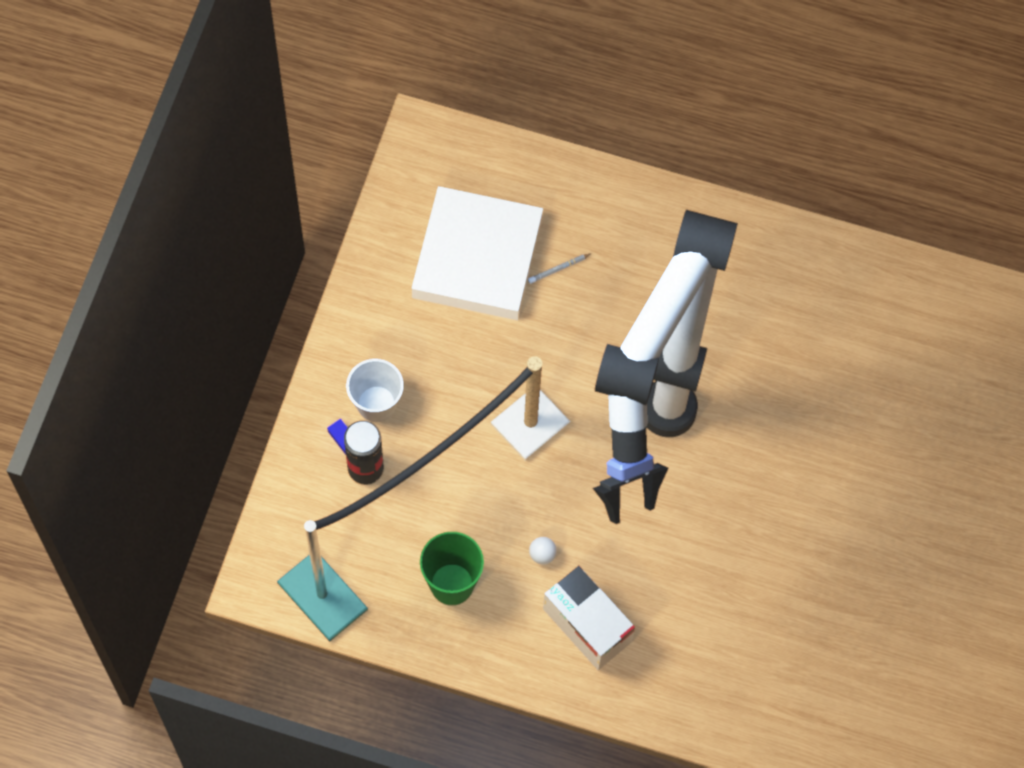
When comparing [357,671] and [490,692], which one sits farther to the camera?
[357,671]

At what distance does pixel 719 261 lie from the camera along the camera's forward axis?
324.7 cm

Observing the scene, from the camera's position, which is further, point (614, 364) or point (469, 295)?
point (469, 295)

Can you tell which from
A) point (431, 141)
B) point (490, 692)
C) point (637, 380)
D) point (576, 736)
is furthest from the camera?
point (576, 736)

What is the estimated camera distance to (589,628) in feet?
11.68

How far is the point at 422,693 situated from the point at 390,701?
0.185 feet

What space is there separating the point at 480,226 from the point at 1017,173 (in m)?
1.37

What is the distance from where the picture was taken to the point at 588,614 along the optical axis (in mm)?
3567

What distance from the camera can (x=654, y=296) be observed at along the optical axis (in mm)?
3260

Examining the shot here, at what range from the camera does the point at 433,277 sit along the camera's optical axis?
12.457 ft

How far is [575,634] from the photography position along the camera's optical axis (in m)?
3.59

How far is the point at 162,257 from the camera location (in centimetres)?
364.2

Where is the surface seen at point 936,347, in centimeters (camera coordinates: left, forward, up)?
(-63.4, 381.1, 5.5)

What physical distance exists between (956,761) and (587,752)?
0.92m

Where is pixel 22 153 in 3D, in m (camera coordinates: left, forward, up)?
(0.910, 4.745, 0.429)

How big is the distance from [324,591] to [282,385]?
1.03 meters

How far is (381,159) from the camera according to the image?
3.91 metres
